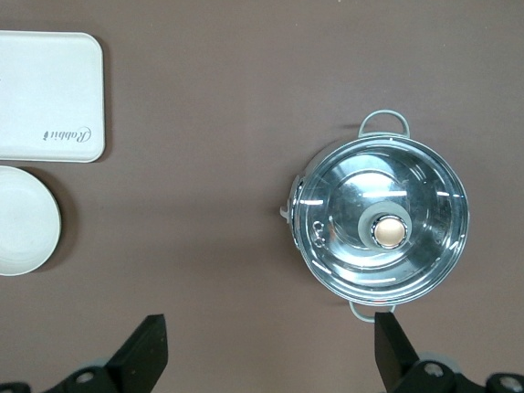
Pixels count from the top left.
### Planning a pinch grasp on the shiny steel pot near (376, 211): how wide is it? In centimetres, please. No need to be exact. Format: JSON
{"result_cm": 24}

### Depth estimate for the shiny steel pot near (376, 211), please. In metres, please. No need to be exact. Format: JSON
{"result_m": 0.46}

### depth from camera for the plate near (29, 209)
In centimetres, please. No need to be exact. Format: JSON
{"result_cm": 64}

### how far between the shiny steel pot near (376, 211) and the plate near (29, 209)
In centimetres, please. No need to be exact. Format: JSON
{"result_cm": 61}

